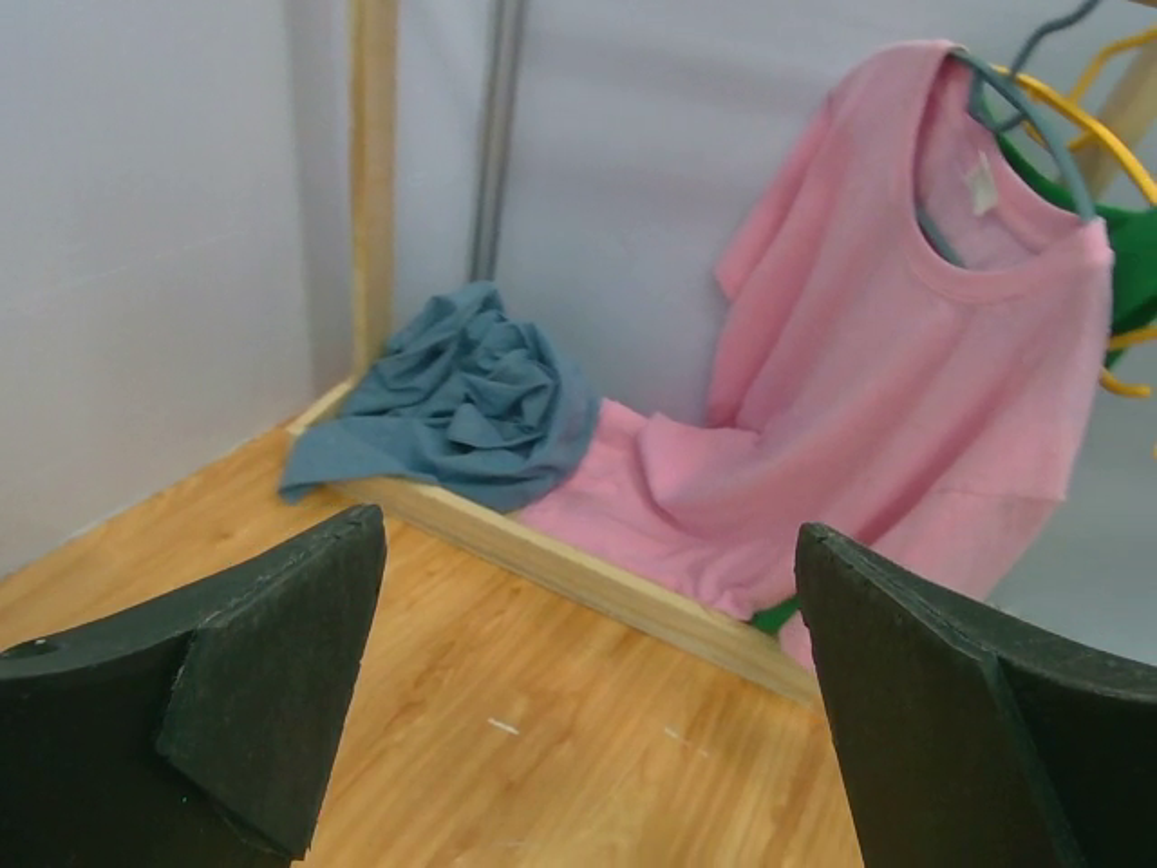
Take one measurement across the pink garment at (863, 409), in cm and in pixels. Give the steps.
Physical size ~ 40.9 cm
Edges: (719, 608), (1026, 186)
Size in the image = sqrt((1026 - 719)**2 + (608 - 186)**2) = 522 px
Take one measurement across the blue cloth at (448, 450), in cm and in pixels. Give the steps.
Physical size ~ 21.3 cm
Edges: (368, 372), (511, 511)
Size in the image = sqrt((511 - 368)**2 + (511 - 372)**2) = 199 px
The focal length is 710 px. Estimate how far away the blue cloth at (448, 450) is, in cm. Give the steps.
Depth = focal length * physical size / size in the image = 710 * 21.3 / 199 = 76.0 cm
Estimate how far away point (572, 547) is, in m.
0.664
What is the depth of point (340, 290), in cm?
75.7
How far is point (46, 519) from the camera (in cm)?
59.4
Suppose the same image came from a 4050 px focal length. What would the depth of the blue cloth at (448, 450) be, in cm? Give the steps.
Depth = focal length * physical size / size in the image = 4050 * 21.3 / 199 = 433.5 cm
